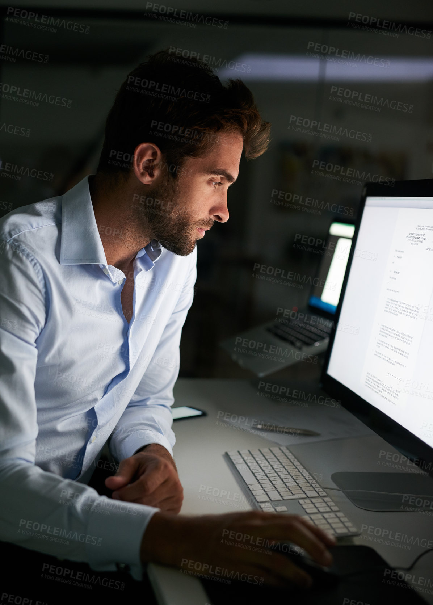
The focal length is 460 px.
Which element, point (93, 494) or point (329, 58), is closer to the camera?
point (93, 494)

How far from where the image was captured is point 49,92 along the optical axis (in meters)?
2.78

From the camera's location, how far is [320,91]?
3006mm

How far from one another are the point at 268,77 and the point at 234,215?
0.90m

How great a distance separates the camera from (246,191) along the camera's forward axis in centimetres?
306

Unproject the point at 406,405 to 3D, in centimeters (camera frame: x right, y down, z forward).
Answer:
(33, 18, 79)

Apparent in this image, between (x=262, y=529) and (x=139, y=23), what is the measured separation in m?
3.01

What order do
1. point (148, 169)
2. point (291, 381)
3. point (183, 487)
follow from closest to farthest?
1. point (183, 487)
2. point (148, 169)
3. point (291, 381)

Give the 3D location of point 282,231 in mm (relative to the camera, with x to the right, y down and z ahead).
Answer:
(453, -486, 3121)

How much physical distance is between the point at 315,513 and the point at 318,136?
2750 millimetres

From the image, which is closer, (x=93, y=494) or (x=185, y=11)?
(x=93, y=494)

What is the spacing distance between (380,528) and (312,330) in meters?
0.88

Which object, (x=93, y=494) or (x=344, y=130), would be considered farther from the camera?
(x=344, y=130)

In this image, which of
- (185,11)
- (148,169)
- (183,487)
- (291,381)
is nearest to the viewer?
(183,487)

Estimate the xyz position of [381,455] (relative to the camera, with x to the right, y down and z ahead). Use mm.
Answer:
(356, 329, 986)

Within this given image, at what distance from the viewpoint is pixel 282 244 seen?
314 cm

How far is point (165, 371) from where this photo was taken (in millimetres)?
1200

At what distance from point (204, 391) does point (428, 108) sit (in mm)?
2708

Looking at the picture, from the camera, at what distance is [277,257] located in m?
3.16

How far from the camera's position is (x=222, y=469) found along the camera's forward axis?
2.89 feet

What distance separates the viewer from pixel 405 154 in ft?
10.0

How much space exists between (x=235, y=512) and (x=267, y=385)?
79 cm

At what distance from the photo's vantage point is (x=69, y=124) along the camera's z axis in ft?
9.34
